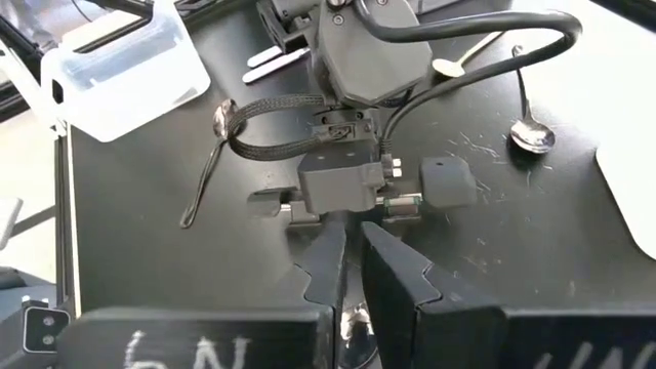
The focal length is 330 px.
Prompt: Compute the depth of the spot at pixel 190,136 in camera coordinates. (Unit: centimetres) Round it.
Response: Approx. 44cm.

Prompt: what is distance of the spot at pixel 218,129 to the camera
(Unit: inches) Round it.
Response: Approx. 16in.

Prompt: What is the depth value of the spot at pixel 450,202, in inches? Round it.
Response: Approx. 10in.

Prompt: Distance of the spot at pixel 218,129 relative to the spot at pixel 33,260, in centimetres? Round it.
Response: Approx. 27cm.

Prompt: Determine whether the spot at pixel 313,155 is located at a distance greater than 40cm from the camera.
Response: No.

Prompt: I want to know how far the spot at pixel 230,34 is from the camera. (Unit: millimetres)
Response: Approx. 539mm.

